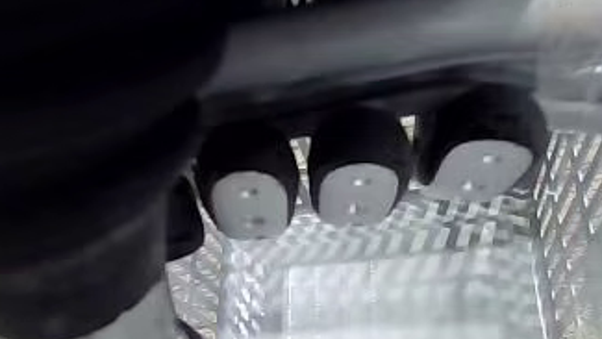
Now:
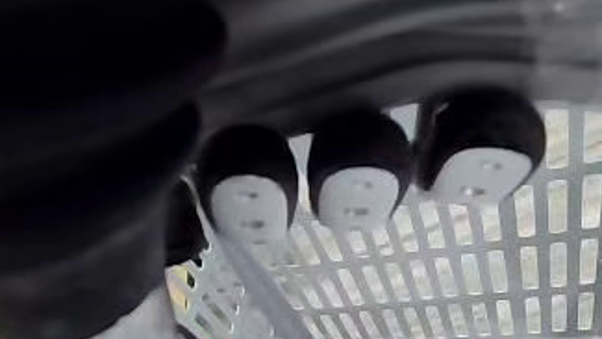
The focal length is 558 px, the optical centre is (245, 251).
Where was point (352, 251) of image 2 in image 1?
hidden
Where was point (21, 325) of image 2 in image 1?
on the gripper
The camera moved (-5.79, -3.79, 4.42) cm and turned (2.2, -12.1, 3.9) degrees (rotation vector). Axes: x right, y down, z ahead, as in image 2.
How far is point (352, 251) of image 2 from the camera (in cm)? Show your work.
Match in image 1: hidden, so can't triangulate
Depth by eye ≈ 32.2 cm
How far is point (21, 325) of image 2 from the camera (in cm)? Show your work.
Match in image 1: it moves with the camera, so can't triangulate
Depth by eye ≈ 7.1 cm
